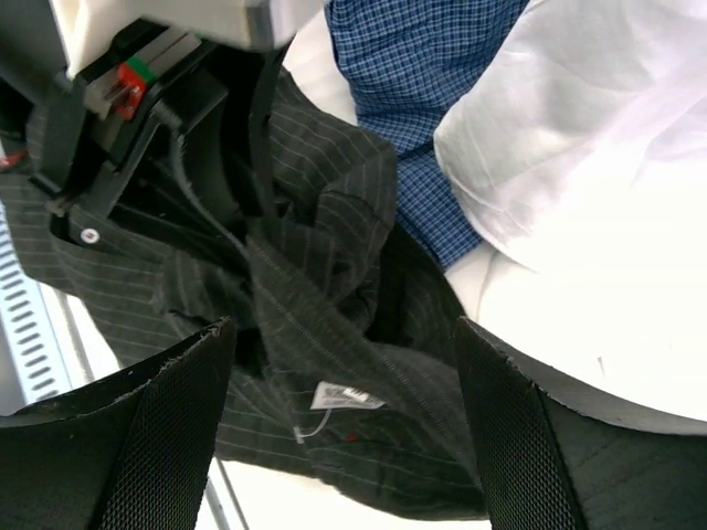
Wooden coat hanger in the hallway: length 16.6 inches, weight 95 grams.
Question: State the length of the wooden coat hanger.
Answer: 16.6 inches

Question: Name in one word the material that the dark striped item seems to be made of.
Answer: Fabric

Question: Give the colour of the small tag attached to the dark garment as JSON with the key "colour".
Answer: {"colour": "white"}

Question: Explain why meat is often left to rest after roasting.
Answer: Resting lets the juices settle back through the meat so that fewer run out when it's carved.

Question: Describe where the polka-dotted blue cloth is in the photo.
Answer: The blue cloth is at the top centre, but it has a checked pattern rather than polka dots.

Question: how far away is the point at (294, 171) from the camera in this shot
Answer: Approximately 342 mm.

